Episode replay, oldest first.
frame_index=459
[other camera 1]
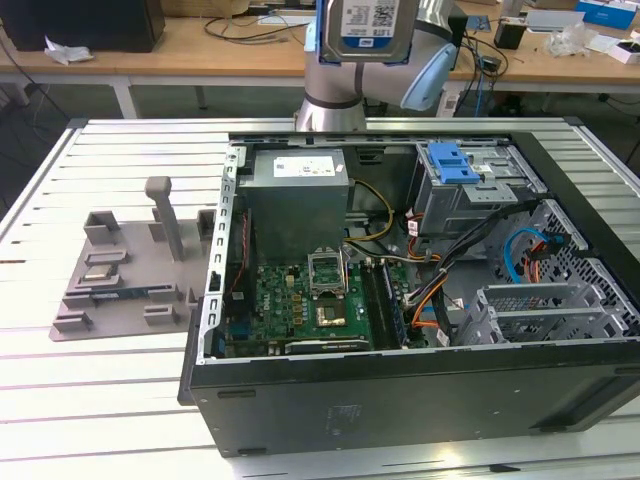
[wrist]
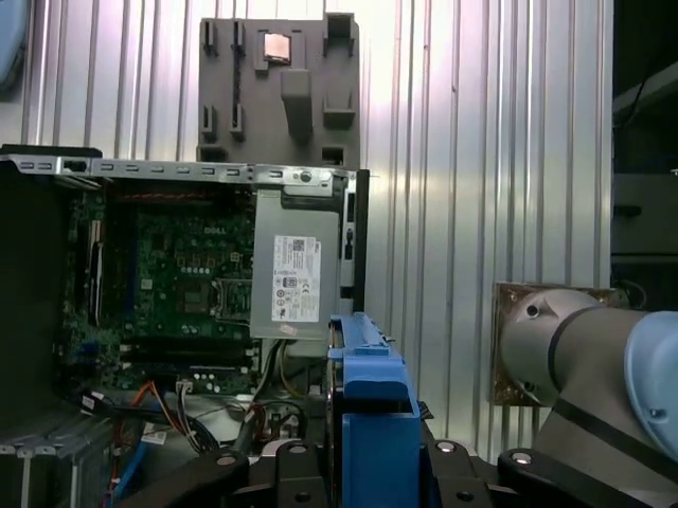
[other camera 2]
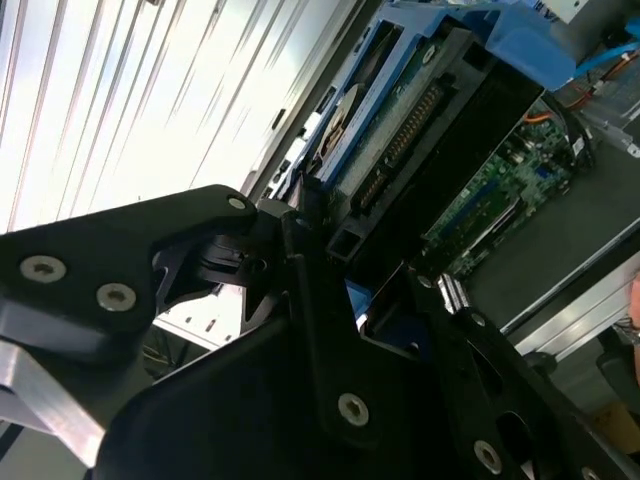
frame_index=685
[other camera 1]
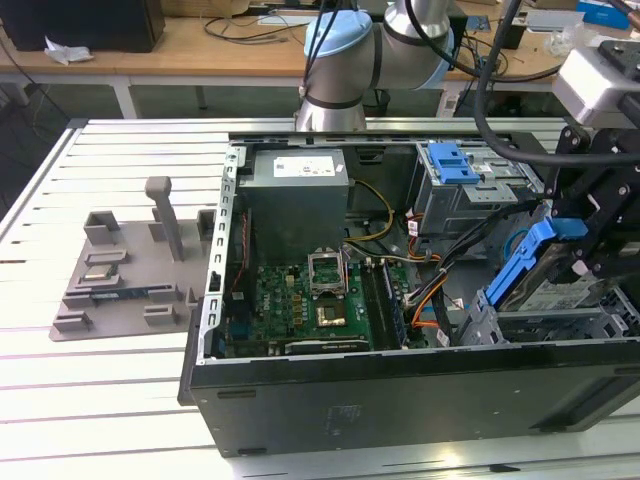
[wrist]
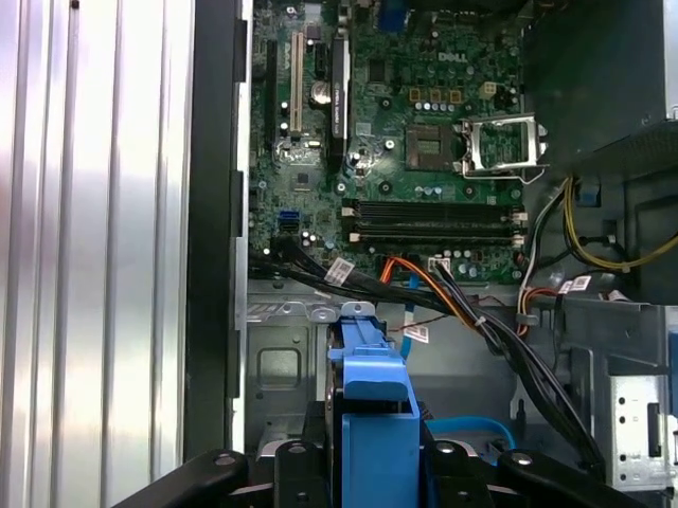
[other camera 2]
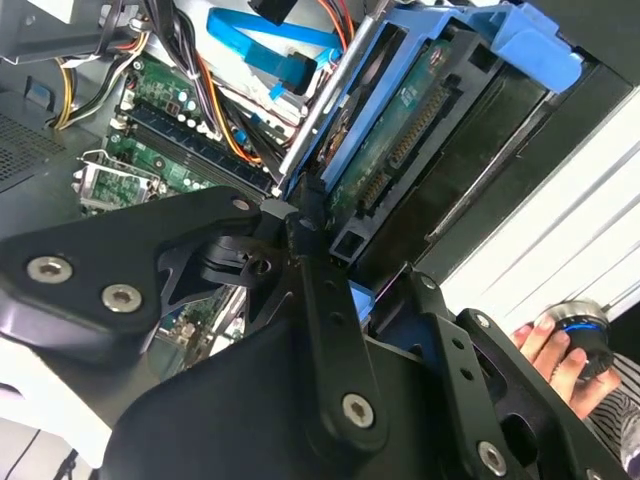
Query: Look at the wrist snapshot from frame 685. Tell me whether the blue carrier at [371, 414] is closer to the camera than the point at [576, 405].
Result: yes
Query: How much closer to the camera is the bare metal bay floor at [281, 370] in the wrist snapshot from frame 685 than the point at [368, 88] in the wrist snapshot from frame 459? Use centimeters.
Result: 19.3 centimetres
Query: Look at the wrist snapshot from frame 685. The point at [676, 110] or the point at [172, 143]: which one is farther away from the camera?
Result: the point at [172, 143]
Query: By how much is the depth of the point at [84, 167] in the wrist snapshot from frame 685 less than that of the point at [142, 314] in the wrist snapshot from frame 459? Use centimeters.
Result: 15.5 centimetres
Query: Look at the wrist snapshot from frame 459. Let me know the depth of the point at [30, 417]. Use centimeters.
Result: about 44.7 centimetres
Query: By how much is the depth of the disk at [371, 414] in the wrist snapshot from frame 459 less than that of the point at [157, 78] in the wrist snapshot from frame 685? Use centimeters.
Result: 25.1 centimetres
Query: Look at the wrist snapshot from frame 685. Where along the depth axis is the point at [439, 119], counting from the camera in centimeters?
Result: about 37.0 centimetres
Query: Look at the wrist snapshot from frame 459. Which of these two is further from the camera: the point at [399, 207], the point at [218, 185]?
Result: the point at [399, 207]
